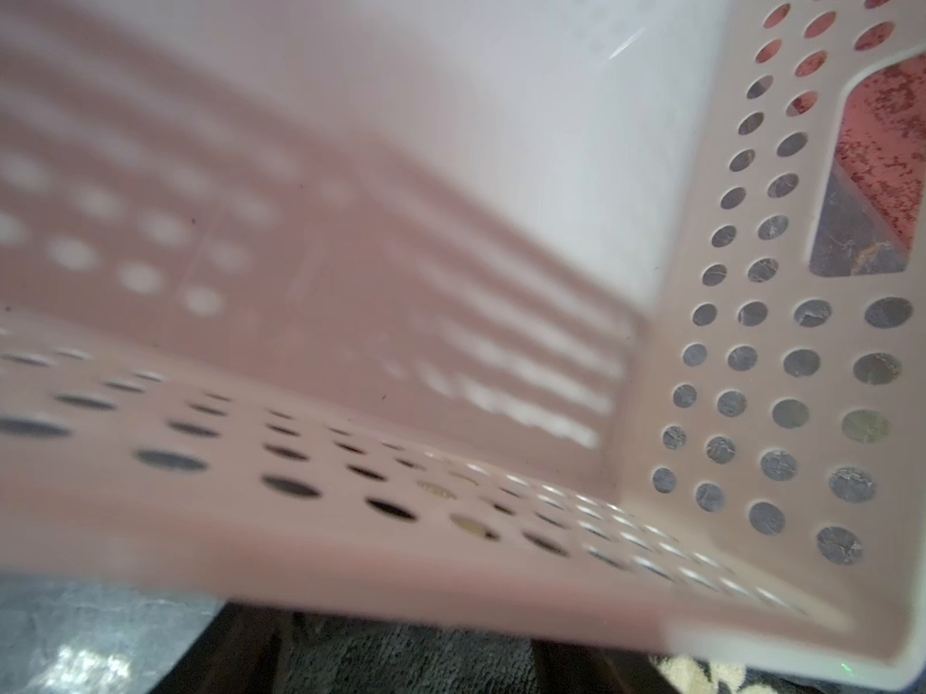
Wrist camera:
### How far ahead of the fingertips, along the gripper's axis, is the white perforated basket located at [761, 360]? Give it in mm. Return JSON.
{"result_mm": 47}

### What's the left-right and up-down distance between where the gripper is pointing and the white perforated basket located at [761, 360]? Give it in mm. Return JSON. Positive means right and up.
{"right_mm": 113, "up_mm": 27}

